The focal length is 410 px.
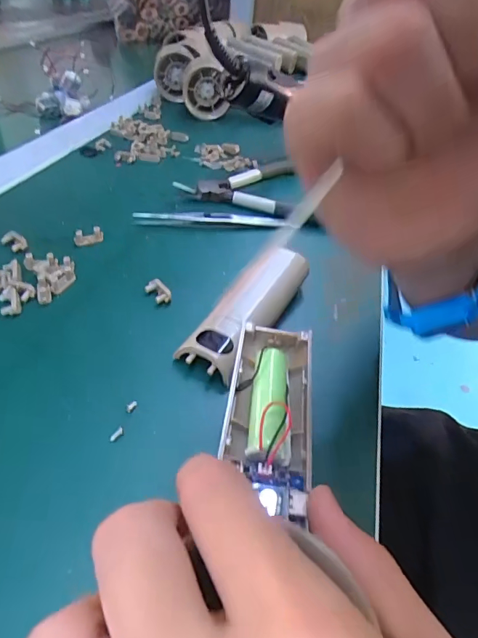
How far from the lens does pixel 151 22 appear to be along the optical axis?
84.5 cm

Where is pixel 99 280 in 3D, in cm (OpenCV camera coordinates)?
(-8.8, -2.4, 26.1)

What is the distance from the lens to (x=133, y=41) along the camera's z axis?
0.86 metres

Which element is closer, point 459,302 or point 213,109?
point 459,302

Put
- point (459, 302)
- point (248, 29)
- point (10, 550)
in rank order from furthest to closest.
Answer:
point (248, 29) > point (459, 302) > point (10, 550)

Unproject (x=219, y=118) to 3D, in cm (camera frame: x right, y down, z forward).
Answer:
(-2.4, -24.2, 49.6)

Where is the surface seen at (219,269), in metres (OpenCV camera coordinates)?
(-0.014, -0.034, 0.282)

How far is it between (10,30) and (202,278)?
0.91 metres

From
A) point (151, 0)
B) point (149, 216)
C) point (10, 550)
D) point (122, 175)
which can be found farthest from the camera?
point (151, 0)

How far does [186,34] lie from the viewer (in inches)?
22.05

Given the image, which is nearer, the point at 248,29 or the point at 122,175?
the point at 122,175

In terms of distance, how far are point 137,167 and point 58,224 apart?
11.5 centimetres

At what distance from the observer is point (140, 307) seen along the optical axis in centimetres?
25.1

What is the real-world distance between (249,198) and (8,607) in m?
0.30

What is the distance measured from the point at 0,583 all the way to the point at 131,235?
21.7 centimetres

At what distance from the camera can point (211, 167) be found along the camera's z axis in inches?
15.68

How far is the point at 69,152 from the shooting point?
0.39 m

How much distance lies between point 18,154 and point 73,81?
16.1 cm

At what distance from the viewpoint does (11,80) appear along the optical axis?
0.90 metres

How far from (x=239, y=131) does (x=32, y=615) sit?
480mm

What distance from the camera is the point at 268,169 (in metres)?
0.39

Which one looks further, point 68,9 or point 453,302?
point 68,9

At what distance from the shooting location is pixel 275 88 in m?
0.37
